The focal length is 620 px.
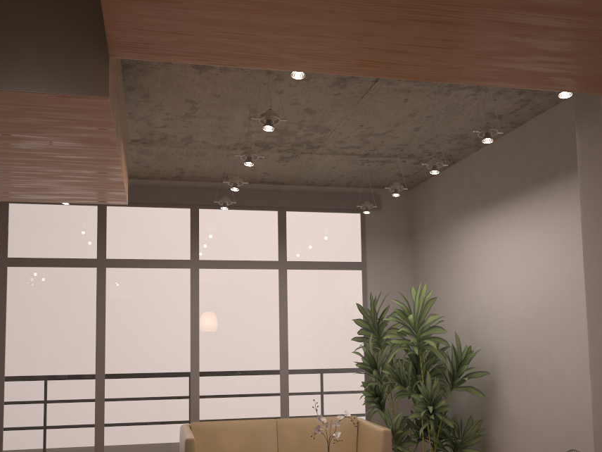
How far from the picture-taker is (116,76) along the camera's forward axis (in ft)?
10.5

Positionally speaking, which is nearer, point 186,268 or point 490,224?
point 490,224

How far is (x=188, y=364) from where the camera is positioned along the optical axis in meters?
6.77

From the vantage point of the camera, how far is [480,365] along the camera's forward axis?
5970 mm

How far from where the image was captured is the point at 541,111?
17.1 ft

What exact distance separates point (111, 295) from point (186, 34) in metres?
4.76

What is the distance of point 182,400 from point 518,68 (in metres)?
5.14

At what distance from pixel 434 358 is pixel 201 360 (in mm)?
2545

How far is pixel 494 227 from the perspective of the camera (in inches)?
231

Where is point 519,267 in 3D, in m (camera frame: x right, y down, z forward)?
(1.89, 0.36, 5.44)

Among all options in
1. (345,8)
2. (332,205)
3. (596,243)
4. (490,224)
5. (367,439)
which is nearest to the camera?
(345,8)

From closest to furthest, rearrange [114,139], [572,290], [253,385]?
[114,139] < [572,290] < [253,385]

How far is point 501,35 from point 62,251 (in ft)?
17.8

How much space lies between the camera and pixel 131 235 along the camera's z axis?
6.89m

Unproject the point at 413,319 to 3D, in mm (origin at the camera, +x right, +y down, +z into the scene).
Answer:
(1045, 872, 5739)

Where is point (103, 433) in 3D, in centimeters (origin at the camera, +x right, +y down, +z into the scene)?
(-212, 222, 643)

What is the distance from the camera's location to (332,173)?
6.95 metres

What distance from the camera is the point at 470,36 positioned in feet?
8.54

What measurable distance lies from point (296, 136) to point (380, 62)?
114 inches

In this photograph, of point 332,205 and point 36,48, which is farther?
point 332,205

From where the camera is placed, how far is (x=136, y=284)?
680 cm

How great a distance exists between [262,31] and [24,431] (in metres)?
5.49

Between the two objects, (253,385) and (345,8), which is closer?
(345,8)
